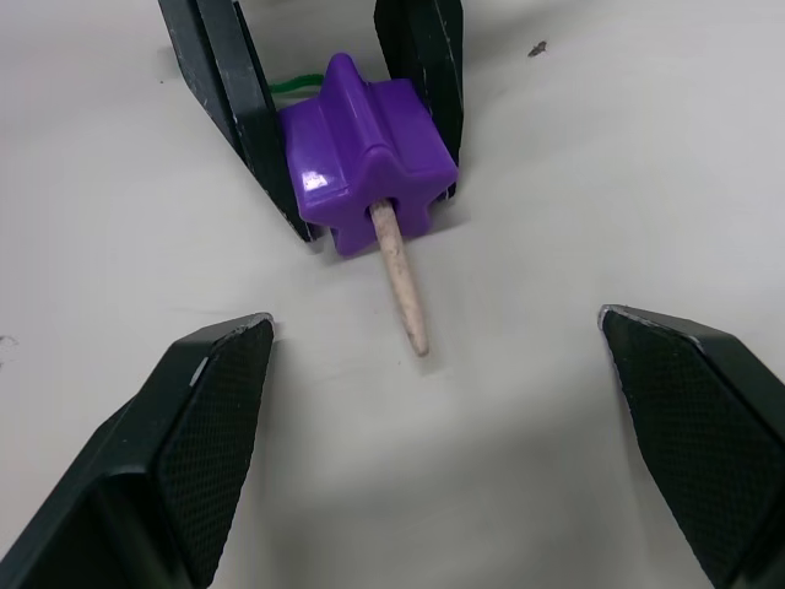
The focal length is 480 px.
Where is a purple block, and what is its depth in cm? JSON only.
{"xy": [363, 141], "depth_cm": 8.8}
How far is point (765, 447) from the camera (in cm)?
5.9
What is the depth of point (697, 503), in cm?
7.3
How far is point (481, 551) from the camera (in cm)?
8.8
